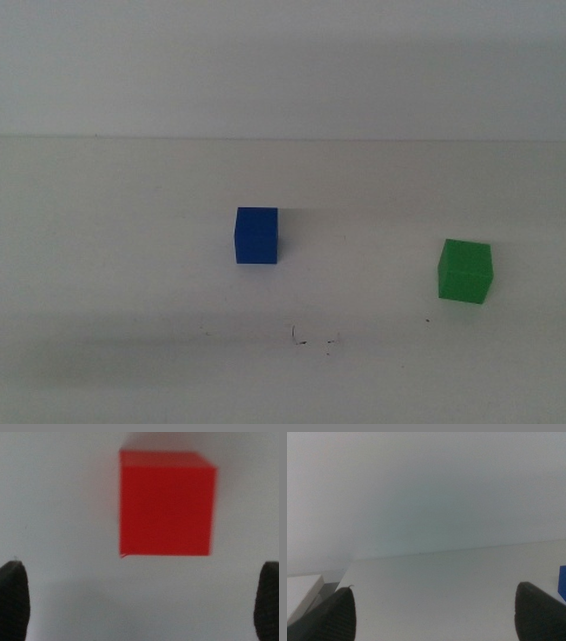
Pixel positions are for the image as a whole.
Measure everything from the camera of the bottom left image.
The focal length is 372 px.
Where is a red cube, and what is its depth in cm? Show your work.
Position in the image: (166, 503)
Opposite edges: (119, 501), (214, 501)
Apparent size = 214 - 119 = 95 px
Real size ≈ 4.8 cm
Distance = focal length * real size / apparent size = 372 * 4.8 / 95 = 18.8 cm
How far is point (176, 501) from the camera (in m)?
0.184
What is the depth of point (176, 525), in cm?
18.7
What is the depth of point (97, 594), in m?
0.259
